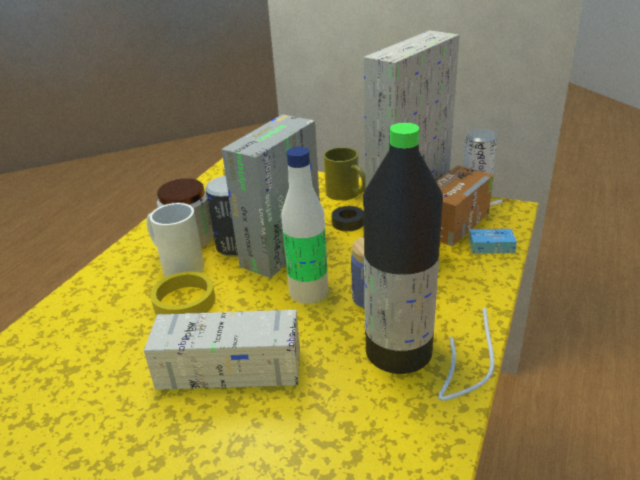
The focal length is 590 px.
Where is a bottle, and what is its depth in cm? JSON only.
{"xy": [401, 256], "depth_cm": 64.4}
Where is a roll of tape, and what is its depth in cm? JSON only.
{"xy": [179, 283], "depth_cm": 91.3}
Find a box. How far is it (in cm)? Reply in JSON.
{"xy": [463, 202], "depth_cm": 95.1}
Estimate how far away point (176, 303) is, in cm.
88.6
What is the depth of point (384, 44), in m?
1.351
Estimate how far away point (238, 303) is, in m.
0.878
